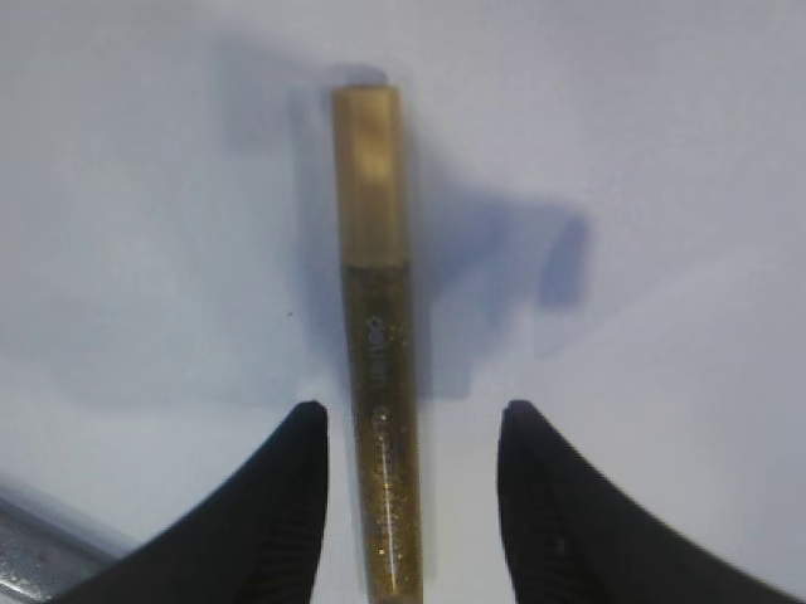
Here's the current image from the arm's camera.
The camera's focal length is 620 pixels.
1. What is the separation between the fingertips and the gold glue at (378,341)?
Roughly 0.021 m.
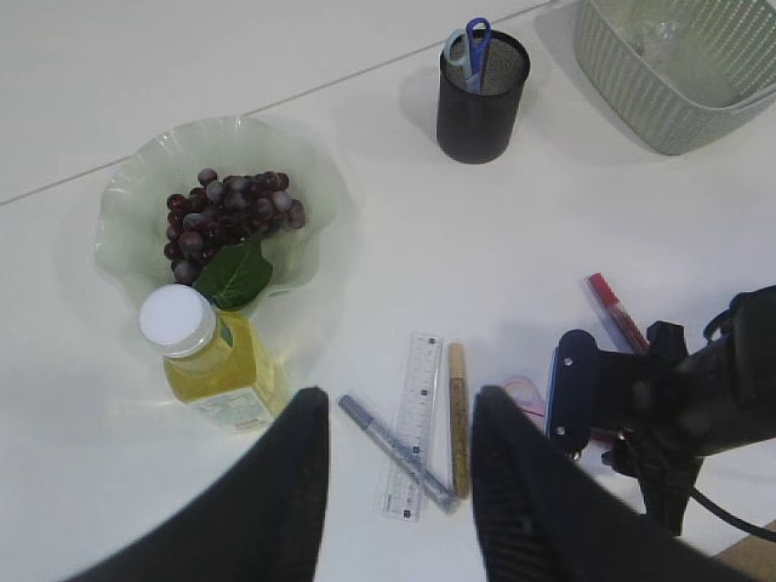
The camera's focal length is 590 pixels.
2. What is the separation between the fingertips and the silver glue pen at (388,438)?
Roughly 0.399 m.
